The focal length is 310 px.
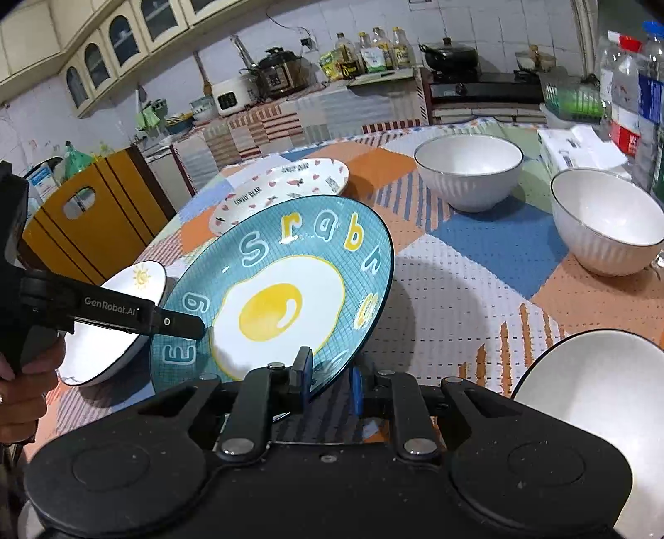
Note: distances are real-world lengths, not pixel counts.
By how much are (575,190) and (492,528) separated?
0.298 meters

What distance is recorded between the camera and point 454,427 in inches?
2.82

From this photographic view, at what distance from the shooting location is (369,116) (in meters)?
1.148

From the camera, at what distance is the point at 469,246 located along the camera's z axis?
264 millimetres

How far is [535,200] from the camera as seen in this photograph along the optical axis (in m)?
0.281

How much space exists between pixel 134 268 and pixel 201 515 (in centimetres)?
43.5

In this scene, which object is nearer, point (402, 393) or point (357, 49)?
point (402, 393)

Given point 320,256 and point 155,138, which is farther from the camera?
point 155,138

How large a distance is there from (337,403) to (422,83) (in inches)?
48.77

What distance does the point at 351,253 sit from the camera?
7.95 inches

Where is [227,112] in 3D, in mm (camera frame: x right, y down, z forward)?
(-536, -949, 1411)

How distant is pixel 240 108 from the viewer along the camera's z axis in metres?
1.391

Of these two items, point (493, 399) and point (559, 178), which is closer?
point (493, 399)

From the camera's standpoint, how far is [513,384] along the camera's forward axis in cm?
16.5

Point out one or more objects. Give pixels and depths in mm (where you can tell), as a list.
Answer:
- bottles (631, 83)
- plate (273, 290): 225 mm
- bowl (598, 419)

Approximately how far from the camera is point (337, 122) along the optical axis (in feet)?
3.936

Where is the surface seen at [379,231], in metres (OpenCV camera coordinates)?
(0.031, -0.034, 0.179)

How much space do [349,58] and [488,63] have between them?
0.719m
